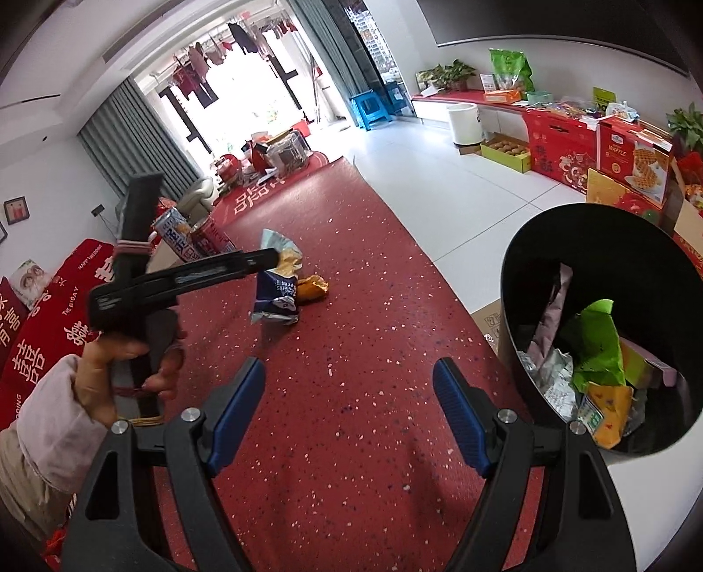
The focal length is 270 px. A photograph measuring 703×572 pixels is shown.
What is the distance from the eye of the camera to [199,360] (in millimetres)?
305

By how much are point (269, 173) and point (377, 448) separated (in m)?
1.283

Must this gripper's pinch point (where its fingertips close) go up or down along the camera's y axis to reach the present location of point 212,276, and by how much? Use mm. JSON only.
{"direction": "up", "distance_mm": 46}

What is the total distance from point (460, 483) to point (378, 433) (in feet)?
0.223

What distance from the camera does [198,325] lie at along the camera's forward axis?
0.360 meters

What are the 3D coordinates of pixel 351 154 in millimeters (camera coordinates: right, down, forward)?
(37, -1249, 2269)

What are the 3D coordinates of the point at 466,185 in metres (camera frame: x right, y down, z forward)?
(0.626, -0.554, 1.251)

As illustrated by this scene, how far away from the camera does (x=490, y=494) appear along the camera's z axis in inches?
1.71

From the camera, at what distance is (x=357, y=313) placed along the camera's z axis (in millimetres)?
251

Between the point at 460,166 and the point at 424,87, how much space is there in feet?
3.849

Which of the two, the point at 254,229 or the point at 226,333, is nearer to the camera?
the point at 226,333

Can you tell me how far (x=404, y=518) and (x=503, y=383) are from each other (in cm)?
11.0

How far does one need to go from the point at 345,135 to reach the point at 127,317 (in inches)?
130.52

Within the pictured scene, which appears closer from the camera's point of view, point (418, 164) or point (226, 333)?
point (226, 333)

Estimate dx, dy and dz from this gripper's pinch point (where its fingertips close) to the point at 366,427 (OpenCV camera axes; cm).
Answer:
(1.2, 6.0, 4.6)

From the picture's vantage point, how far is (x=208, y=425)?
0.220 feet

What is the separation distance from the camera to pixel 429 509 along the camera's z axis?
119 millimetres

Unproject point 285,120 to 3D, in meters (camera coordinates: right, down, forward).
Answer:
(-1.007, -2.750, 3.682)

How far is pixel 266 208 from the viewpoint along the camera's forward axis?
553 millimetres

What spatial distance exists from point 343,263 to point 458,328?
15.7 centimetres

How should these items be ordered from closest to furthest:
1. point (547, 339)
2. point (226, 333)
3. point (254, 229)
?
point (547, 339)
point (226, 333)
point (254, 229)

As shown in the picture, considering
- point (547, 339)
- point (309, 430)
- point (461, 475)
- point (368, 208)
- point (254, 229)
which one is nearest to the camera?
point (461, 475)

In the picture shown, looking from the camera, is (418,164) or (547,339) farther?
(418,164)

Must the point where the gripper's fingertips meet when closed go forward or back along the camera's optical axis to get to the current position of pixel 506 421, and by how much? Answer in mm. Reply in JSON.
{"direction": "back", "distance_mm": 63}

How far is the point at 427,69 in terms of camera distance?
1780 mm

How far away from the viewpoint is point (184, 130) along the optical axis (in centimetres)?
311.0

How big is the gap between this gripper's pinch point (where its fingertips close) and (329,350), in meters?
0.109
